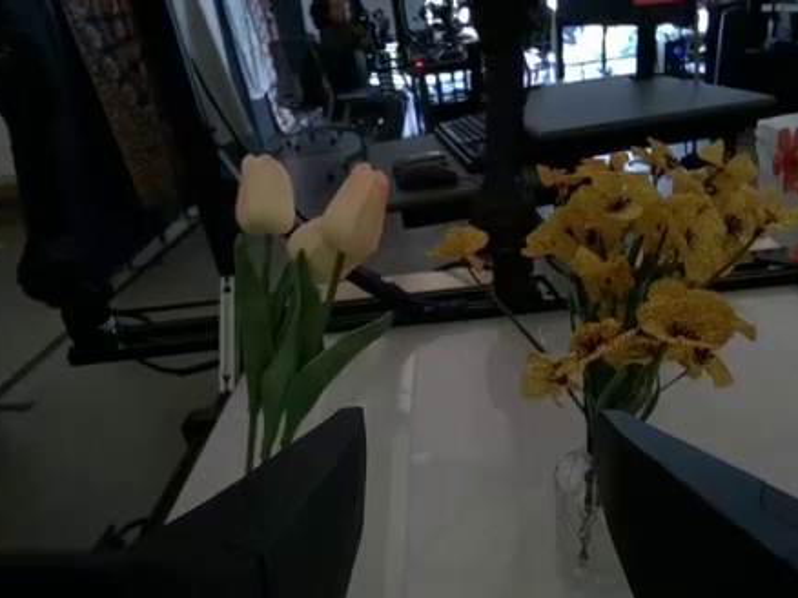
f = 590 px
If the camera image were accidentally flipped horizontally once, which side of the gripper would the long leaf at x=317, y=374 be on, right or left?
right
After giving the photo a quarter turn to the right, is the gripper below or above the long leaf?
below
